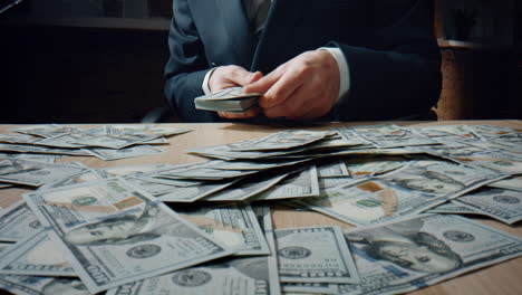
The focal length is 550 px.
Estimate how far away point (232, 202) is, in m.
0.456
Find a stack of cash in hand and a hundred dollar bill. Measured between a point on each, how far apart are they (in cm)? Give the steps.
Stack of cash in hand: at (228, 101), depth ~ 71.0 cm
Hundred dollar bill: at (400, 191), depth ~ 47.3 cm
Offset in the image plane ~ 18.9 cm
Depth offset = 71.0 - 47.3 = 23.7 cm
Straight-line distance = sqrt(offset in the image plane**2 + depth offset**2) = sqrt(18.9**2 + 23.7**2) = 30.3 cm
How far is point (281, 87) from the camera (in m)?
0.711
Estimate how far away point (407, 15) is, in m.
0.888
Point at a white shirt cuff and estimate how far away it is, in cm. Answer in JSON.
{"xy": [341, 70], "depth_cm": 77.5}
